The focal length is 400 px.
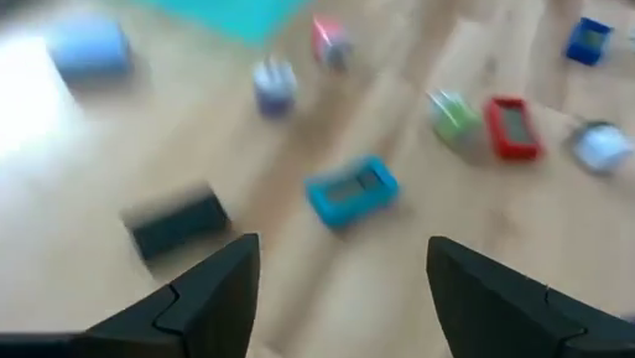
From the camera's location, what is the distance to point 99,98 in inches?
14.49

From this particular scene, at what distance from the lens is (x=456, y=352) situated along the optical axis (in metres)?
0.089

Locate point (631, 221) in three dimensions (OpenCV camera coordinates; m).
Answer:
(0.280, 0.038, 0.361)

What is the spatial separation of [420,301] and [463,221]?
86 mm

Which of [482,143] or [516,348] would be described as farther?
[482,143]

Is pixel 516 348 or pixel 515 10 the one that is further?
pixel 515 10

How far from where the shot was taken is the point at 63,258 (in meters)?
0.276

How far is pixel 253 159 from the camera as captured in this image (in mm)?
350

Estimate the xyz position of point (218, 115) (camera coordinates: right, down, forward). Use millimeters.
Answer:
(-93, -59, 374)

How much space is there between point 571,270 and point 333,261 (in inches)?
7.61

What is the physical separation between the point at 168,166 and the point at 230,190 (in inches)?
2.27

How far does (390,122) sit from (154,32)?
0.894 ft

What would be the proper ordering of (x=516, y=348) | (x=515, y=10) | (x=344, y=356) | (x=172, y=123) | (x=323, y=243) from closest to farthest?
(x=516, y=348), (x=344, y=356), (x=323, y=243), (x=172, y=123), (x=515, y=10)

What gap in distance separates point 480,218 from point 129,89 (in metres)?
0.342

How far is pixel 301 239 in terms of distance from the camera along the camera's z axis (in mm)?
309

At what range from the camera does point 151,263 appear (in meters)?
0.269

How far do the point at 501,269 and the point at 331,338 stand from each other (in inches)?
8.18

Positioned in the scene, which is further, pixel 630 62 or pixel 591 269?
pixel 630 62

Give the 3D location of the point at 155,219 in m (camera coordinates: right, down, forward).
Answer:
(-0.117, 0.030, 0.285)

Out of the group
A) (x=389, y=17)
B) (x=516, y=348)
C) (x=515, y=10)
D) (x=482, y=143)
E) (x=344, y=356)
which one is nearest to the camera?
(x=516, y=348)

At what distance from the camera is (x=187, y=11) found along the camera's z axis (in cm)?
46.0

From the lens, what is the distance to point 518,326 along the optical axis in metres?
0.067

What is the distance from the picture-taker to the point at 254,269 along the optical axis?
95 mm
